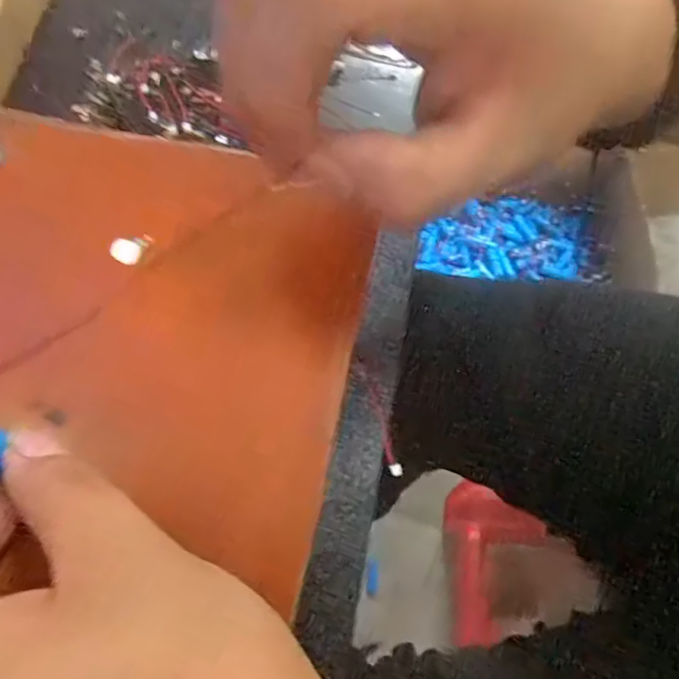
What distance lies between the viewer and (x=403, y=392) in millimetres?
500

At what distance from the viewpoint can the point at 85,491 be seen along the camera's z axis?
0.148m

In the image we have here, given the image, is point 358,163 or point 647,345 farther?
point 647,345

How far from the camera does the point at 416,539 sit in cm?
95.8

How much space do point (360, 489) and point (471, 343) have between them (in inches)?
8.86

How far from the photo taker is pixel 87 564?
0.131m

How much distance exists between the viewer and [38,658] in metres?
0.114

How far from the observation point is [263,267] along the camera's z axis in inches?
8.03

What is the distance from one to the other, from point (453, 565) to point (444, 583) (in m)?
0.031

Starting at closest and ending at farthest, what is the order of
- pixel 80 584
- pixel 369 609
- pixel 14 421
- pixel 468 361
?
1. pixel 80 584
2. pixel 14 421
3. pixel 468 361
4. pixel 369 609

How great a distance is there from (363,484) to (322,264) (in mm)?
139

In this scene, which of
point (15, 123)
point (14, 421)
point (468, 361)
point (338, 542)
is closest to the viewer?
point (14, 421)

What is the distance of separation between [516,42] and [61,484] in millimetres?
150

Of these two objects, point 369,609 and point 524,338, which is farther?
point 369,609

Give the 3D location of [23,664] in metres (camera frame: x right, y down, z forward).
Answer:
(-0.059, 0.060, 0.113)

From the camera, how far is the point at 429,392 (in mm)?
500

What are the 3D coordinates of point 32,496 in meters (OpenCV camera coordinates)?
(-0.074, 0.038, 0.147)

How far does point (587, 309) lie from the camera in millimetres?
460

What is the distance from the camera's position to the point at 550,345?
474 millimetres

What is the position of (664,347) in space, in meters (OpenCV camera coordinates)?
(0.237, 0.006, 0.442)

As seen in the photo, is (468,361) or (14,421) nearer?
(14,421)

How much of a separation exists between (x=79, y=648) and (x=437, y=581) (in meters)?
0.896
